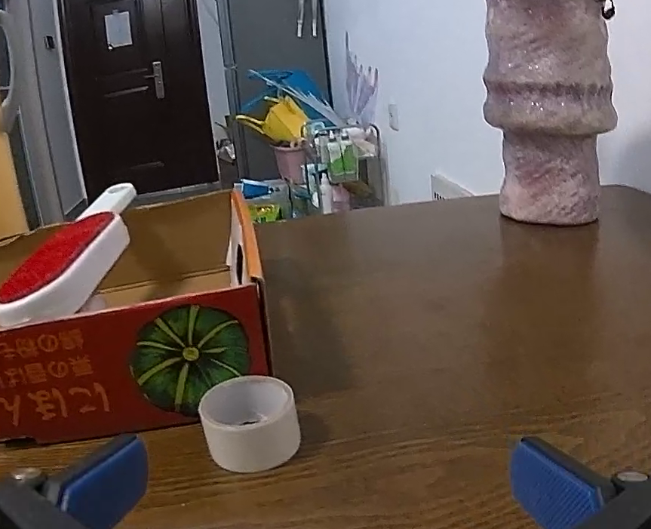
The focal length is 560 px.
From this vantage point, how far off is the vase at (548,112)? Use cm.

47.5 centimeters

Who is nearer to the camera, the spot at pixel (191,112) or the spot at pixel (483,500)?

the spot at pixel (483,500)

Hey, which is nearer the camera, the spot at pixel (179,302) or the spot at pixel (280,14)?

the spot at pixel (179,302)

